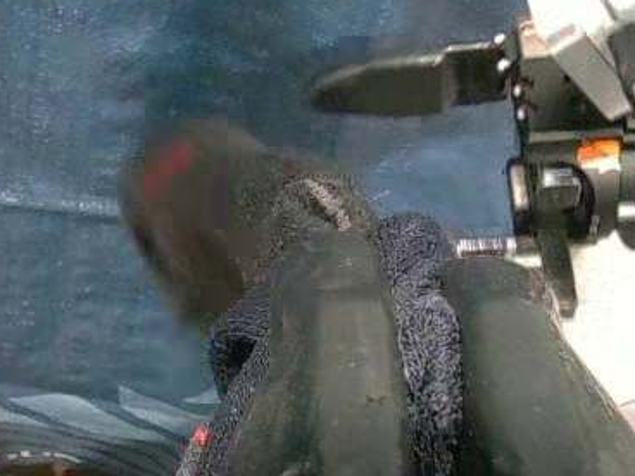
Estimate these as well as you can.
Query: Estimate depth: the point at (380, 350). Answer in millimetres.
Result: approximately 64 mm
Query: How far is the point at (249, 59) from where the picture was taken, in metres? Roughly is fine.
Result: approximately 0.31 m
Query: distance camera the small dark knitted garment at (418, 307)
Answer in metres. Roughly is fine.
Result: approximately 0.08 m
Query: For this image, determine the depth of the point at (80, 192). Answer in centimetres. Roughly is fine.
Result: approximately 35 cm
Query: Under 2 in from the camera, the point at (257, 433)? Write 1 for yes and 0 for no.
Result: 0
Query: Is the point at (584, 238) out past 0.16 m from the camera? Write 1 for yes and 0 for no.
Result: 1
